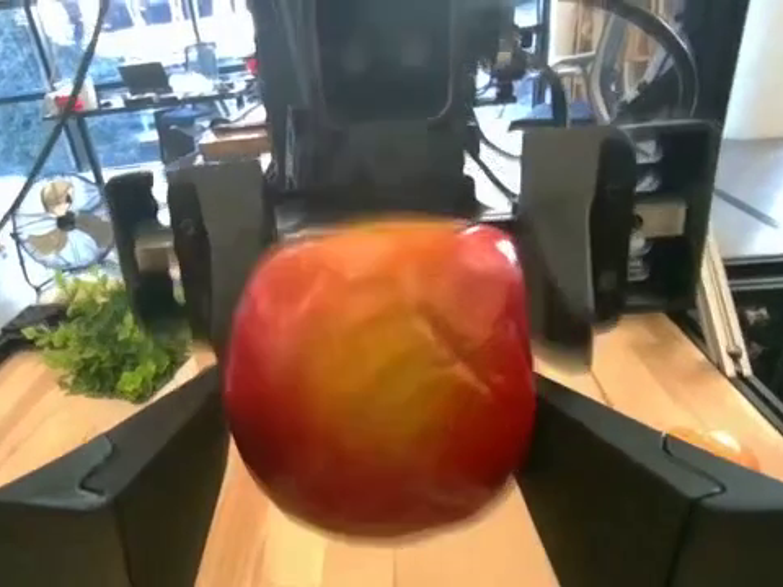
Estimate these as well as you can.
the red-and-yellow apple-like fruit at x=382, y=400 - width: 5.2 cm.
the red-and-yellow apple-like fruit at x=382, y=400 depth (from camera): 8.2 cm.
